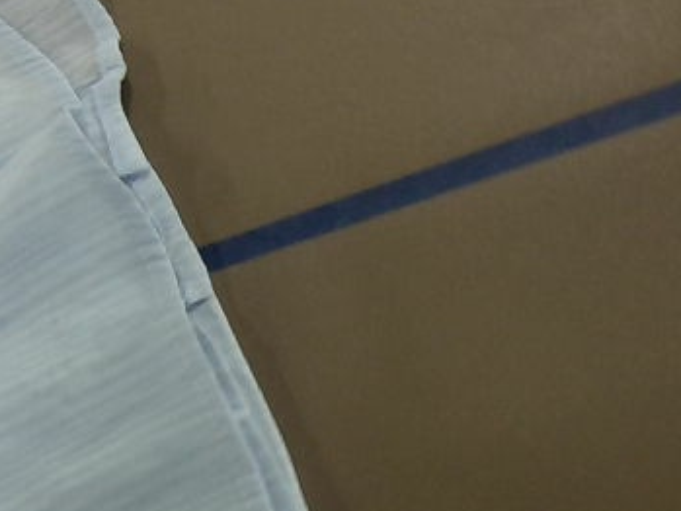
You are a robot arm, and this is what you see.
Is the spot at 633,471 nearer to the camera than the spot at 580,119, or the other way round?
spot at 633,471
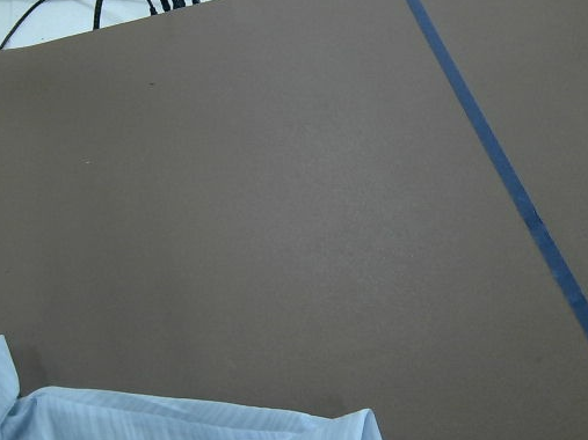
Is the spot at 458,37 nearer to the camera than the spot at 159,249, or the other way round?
spot at 159,249
